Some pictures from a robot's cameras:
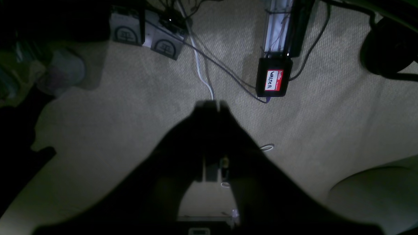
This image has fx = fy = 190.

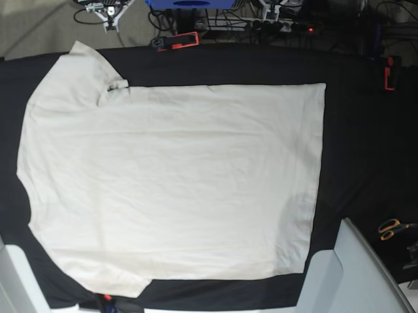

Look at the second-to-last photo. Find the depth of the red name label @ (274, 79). 607 mm
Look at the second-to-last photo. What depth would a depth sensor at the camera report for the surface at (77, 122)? 855 mm
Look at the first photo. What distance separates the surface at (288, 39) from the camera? 543 mm
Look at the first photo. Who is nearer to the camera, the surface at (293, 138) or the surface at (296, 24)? the surface at (296, 24)
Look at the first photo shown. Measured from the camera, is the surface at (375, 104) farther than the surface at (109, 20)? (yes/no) yes
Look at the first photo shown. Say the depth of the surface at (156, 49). 643 mm
